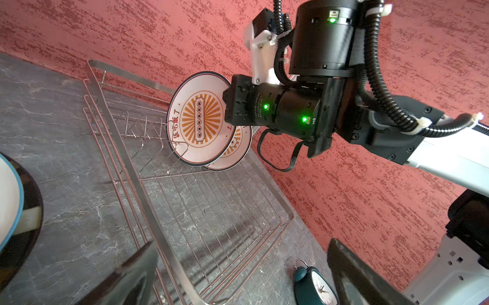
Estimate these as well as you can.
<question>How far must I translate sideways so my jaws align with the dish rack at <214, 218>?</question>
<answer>left by 5.9 cm</answer>
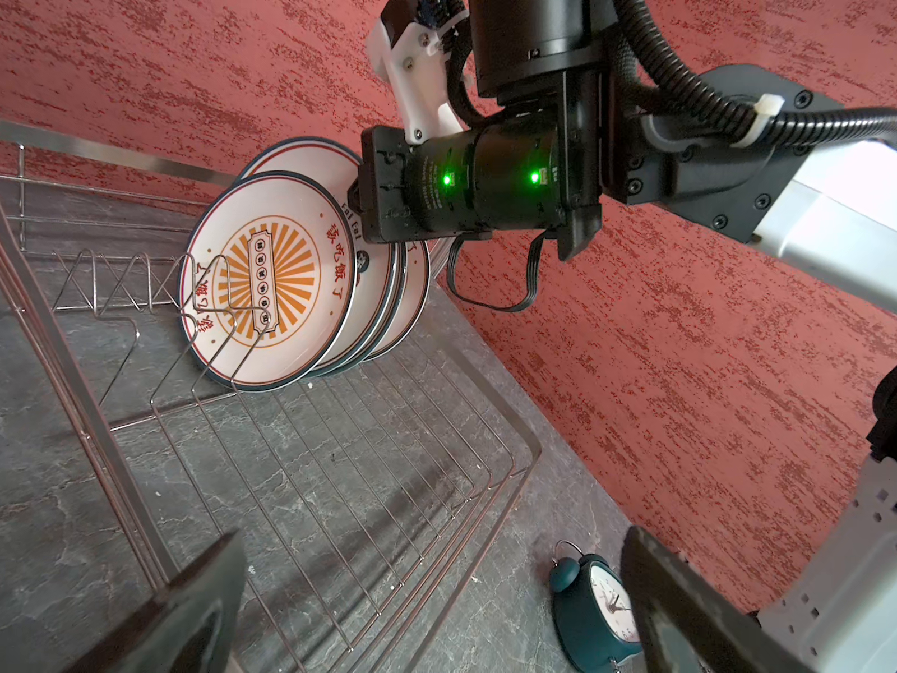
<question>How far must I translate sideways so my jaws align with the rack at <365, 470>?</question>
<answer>left by 6.5 cm</answer>
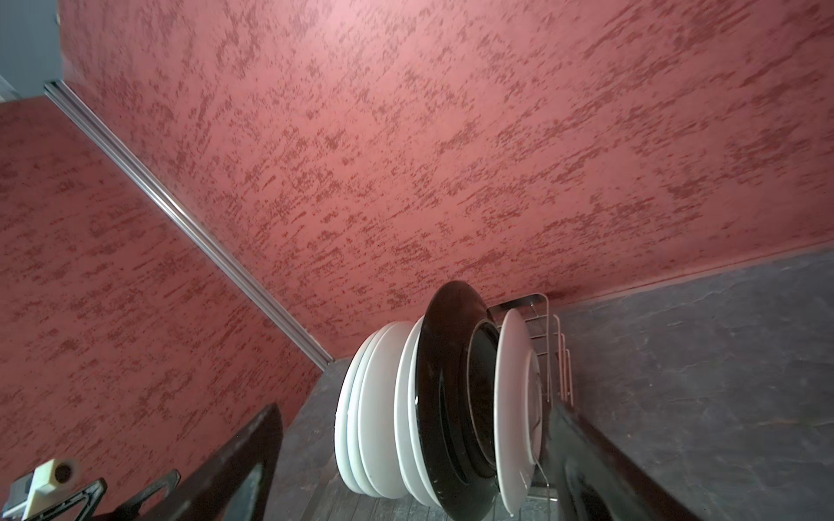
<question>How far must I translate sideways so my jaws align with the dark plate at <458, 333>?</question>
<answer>right by 4.9 cm</answer>
